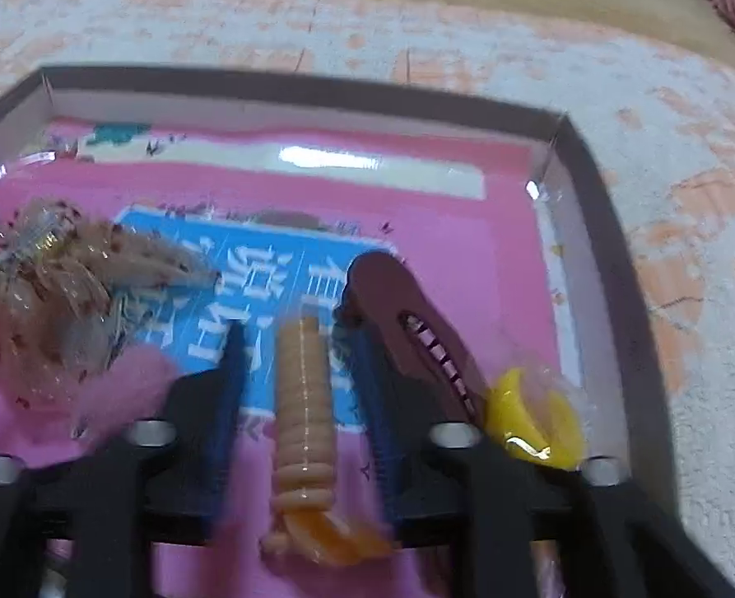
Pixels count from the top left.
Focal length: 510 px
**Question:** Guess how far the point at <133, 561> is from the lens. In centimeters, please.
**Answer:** It's 5.4 centimeters away.

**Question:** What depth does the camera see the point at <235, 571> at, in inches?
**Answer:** Close to 4.9 inches.

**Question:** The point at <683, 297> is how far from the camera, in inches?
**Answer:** Its depth is about 7.8 inches.

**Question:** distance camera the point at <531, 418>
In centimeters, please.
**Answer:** It's 13.0 centimeters away.

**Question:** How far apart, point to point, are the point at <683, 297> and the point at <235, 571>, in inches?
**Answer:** About 8.1 inches, straight-line.

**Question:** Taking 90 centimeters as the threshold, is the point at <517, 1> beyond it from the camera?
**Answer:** Nope

